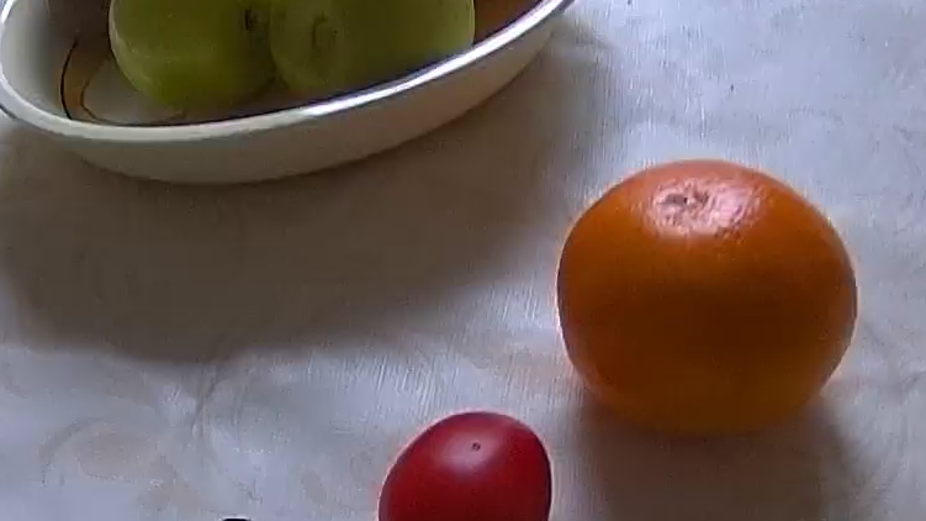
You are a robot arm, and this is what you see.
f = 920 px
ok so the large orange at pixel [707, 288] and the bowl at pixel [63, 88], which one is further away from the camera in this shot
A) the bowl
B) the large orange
A
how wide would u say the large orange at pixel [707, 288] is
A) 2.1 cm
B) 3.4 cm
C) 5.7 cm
C
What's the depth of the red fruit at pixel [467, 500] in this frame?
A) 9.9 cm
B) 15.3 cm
B
